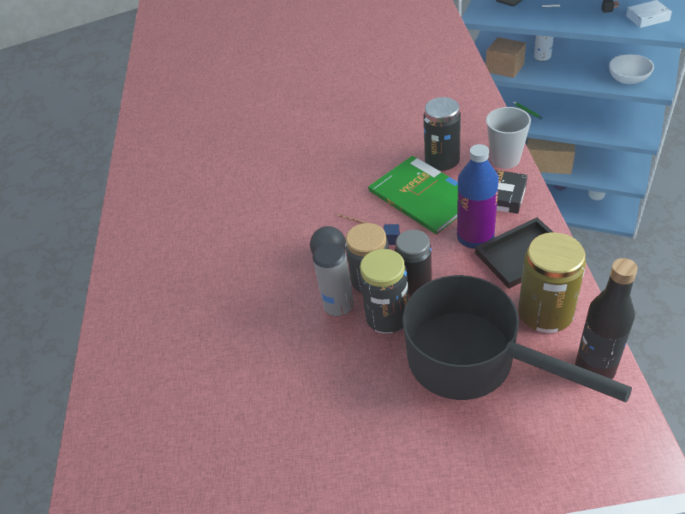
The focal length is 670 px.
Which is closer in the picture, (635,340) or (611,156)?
(635,340)

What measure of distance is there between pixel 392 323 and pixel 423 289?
0.261 ft

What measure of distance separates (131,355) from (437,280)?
0.53 metres

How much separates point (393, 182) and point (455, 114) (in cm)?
17.9

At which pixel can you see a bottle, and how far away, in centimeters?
(477,199), 112.6 centimeters

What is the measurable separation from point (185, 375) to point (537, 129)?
1.55 metres

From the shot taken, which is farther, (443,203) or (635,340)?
(635,340)

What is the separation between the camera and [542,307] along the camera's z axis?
103.0 cm

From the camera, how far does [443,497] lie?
91.8 centimetres

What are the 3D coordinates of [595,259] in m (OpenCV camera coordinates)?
(0.868, 0.010, 2.305)

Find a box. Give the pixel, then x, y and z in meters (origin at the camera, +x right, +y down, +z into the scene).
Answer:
(510, 191), at (0.317, -0.123, 1.264)

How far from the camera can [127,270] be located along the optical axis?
1281 mm

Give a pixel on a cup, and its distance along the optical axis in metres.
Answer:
[505,142], 1.292 metres

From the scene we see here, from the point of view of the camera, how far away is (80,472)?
3.300 feet

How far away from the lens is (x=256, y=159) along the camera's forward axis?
1.46 meters

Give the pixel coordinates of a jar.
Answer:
[550, 282]

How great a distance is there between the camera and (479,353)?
3.482 ft

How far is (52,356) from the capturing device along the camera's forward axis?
90.27 inches

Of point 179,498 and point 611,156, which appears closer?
point 179,498

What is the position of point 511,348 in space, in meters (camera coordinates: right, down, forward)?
(0.241, 0.130, 0.955)

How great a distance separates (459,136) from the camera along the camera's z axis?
132.2 cm
